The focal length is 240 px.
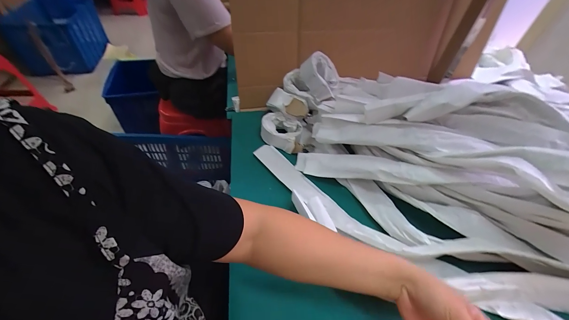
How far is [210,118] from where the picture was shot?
1046 millimetres

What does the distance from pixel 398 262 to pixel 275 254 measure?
0.154m

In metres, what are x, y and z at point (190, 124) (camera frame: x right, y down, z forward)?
(-0.429, -0.160, 1.112)

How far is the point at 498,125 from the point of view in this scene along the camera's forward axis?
0.463 m

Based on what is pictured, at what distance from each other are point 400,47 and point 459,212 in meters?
0.674

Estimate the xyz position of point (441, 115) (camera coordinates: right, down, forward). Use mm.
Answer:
(292, -83, 454)

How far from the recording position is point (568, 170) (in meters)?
0.357

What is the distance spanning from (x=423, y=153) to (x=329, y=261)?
0.944 feet

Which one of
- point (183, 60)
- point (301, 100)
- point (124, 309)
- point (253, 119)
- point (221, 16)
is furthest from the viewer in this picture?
point (183, 60)

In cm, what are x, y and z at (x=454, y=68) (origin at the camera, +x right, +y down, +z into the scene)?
(47.4, -25.7, 68.1)

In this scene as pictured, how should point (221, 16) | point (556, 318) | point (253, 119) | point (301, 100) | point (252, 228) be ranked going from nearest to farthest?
1. point (252, 228)
2. point (556, 318)
3. point (301, 100)
4. point (253, 119)
5. point (221, 16)

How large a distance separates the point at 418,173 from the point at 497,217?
14.6cm

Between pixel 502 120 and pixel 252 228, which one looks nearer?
pixel 252 228

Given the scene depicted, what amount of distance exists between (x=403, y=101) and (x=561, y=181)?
0.259 meters

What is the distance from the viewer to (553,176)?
370 millimetres

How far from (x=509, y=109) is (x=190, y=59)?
0.984m

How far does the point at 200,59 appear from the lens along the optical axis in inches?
37.21

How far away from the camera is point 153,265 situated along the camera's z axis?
0.642 feet

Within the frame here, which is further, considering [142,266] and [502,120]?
[502,120]

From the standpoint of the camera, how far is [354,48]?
2.686 feet

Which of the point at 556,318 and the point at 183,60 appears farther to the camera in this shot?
the point at 183,60

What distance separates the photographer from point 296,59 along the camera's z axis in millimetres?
874

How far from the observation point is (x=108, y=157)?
18.5 centimetres
